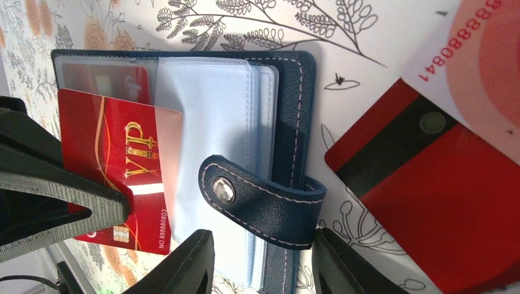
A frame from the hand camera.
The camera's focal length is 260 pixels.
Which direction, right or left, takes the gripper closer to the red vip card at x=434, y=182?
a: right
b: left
a
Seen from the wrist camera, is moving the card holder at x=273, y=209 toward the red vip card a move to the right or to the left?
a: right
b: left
a
